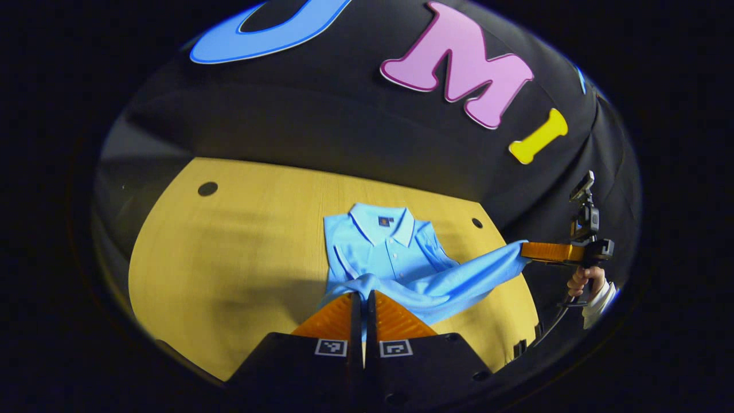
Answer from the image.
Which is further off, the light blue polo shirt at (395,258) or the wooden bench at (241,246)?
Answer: The light blue polo shirt
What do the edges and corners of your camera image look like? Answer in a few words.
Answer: Dark, with a rounded fisheye border
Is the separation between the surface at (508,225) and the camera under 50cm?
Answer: No
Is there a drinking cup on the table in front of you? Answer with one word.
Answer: No
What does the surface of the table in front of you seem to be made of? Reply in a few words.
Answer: Light wood or wood-effect laminate
